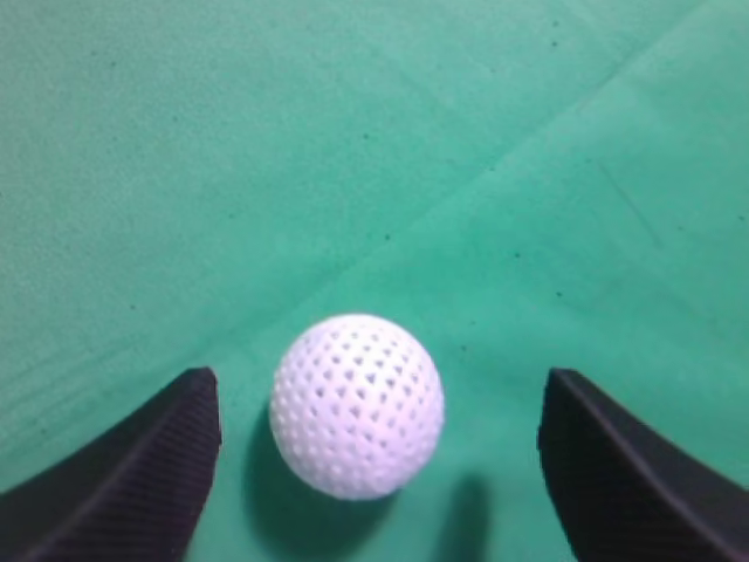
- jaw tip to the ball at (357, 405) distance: 6 millimetres
